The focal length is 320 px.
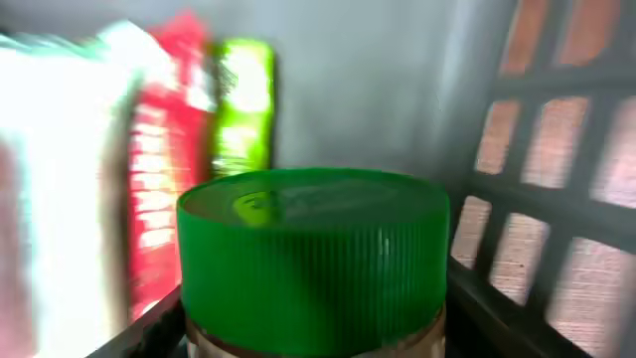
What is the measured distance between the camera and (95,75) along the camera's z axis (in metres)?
0.10

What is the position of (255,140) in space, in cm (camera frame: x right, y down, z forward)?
(-2.3, -1.4, 11.9)

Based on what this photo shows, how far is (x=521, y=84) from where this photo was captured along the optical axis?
10.8 cm

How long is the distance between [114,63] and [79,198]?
0.04 m

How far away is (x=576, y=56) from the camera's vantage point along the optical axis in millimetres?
91

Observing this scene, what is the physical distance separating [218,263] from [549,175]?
9.5cm

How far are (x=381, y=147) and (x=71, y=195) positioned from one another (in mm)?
108

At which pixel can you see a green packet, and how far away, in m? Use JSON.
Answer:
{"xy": [241, 109], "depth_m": 0.116}

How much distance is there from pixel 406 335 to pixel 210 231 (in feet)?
0.15

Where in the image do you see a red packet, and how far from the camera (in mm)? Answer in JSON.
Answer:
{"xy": [163, 199], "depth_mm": 105}

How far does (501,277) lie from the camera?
106 mm

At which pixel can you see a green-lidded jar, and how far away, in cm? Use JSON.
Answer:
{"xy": [313, 260], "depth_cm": 5.7}

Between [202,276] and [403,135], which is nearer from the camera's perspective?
[202,276]

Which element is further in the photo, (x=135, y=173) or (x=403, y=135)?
(x=403, y=135)

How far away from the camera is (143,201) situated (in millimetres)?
104

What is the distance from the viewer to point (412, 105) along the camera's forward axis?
5.13 inches

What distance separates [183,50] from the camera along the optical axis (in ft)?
0.35

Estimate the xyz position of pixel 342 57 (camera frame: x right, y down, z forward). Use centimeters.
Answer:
(0.9, -4.8, 12.6)

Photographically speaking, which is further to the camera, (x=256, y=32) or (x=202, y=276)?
(x=256, y=32)

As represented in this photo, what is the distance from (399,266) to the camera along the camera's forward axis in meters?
0.06
